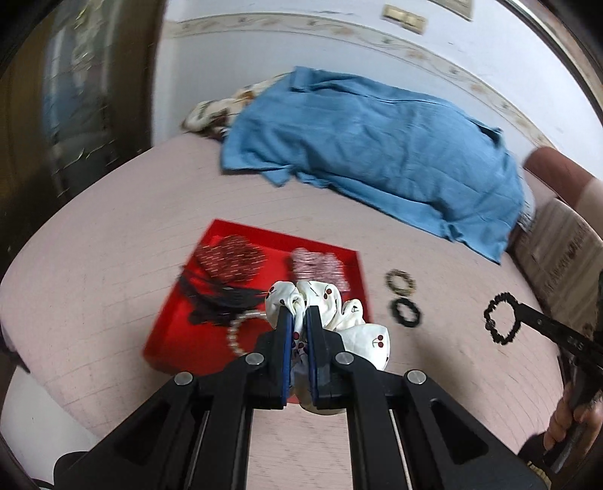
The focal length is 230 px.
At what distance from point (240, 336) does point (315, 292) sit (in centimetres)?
14.8

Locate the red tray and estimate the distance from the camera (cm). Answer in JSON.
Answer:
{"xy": [177, 324], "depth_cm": 22.5}

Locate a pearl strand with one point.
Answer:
(233, 332)

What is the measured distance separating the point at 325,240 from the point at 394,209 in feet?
0.914

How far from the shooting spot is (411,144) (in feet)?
1.723

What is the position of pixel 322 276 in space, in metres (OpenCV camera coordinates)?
(0.030, 0.031, 0.308)

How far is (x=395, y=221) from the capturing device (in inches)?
21.89

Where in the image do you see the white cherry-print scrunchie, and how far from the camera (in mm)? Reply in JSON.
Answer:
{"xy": [339, 320], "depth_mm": 124}

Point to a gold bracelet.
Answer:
(401, 282)

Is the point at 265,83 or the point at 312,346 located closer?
the point at 312,346

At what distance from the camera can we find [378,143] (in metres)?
0.544

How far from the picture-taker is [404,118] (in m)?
0.582

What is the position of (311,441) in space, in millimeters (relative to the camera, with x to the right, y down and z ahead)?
(12, 184, 170)

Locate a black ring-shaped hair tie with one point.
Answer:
[405,312]

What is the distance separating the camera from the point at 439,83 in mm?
605

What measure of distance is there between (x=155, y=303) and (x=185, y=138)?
0.656m

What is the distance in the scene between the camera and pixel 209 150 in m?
0.609

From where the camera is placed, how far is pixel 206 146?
623mm

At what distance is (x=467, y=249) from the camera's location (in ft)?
1.832

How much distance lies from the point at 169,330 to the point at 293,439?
17.4cm

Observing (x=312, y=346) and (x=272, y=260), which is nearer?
(x=312, y=346)

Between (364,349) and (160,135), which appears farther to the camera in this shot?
(160,135)
